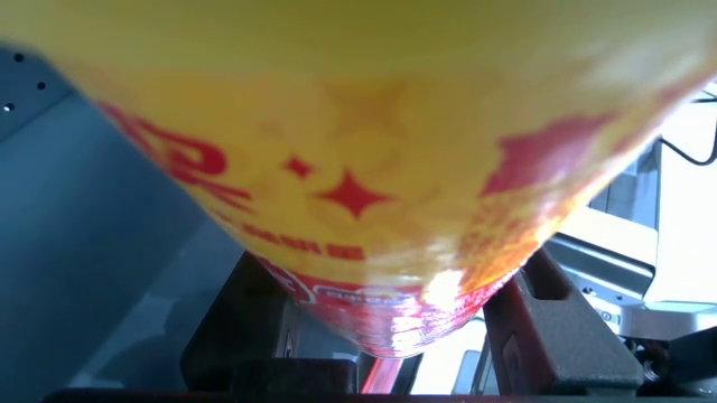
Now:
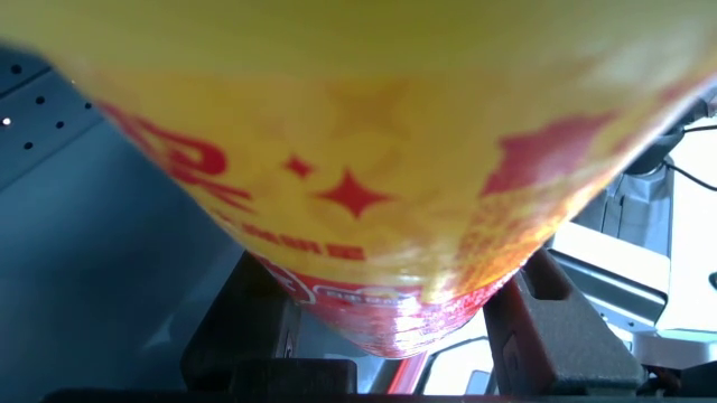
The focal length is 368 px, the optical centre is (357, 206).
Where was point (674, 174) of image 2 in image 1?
[662, 146]
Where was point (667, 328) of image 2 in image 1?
[655, 300]
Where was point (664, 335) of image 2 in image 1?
[652, 307]
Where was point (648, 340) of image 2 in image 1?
[636, 314]
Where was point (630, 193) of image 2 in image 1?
hidden
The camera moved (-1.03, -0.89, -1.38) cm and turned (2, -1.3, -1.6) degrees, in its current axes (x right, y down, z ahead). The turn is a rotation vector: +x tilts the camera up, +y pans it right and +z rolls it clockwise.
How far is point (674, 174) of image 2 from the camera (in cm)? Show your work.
In image 1: (662, 146)
Lens distortion: small
With the camera's turn undone = (662, 146) rotated by (-2, 1.3, 1.6) degrees = (676, 167)
Shift in y = 167 - 174 = -7 px, too small to triangulate
Depth ≈ 48.5 cm
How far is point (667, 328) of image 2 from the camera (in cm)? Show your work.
In image 1: (655, 300)
Lens distortion: small
With the camera's turn undone = (655, 300) rotated by (-2, 1.3, 1.6) degrees = (669, 324)
Shift in y = 324 - 328 = -4 px, too small to triangulate
Depth ≈ 38.5 cm
